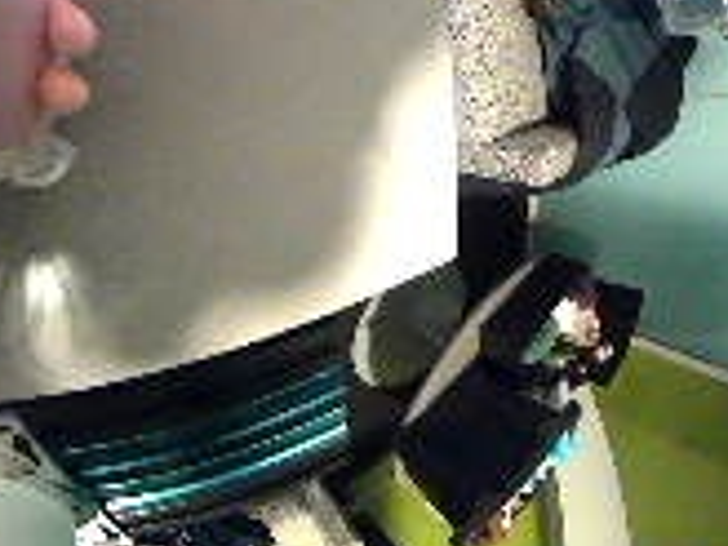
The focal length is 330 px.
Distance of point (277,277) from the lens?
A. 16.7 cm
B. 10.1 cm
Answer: A. 16.7 cm
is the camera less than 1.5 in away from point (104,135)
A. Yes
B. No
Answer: B. No
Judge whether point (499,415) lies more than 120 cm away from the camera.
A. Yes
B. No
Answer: B. No
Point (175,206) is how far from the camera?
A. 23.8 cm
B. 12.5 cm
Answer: B. 12.5 cm
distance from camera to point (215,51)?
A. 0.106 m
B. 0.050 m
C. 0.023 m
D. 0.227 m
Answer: A. 0.106 m
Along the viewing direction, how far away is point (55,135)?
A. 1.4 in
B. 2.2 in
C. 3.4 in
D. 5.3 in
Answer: C. 3.4 in
